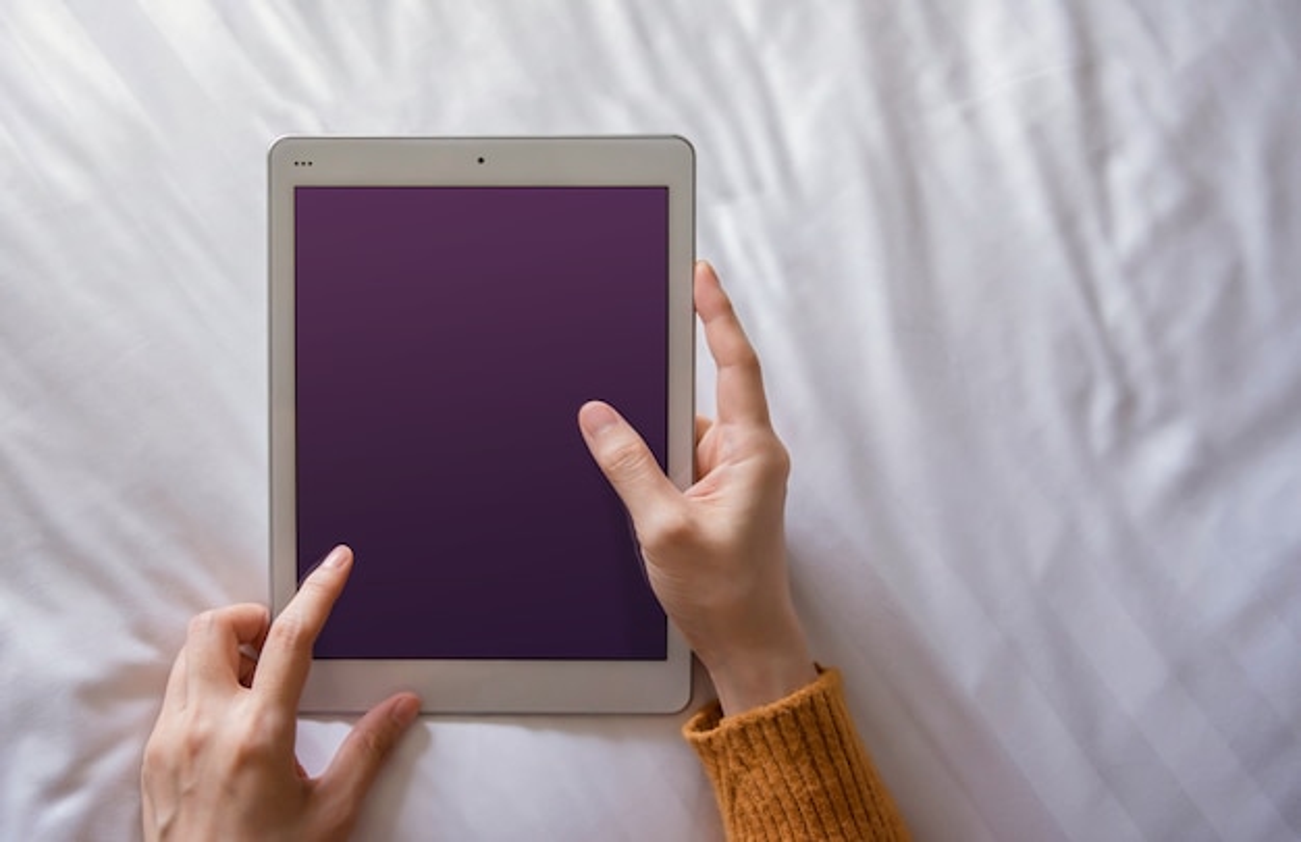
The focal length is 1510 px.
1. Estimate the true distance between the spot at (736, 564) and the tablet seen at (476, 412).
approx. 4.9 inches
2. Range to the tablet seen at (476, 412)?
approx. 24.3 inches
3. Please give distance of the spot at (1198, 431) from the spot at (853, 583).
approx. 6.3 inches
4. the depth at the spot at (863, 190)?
approx. 25.4 inches
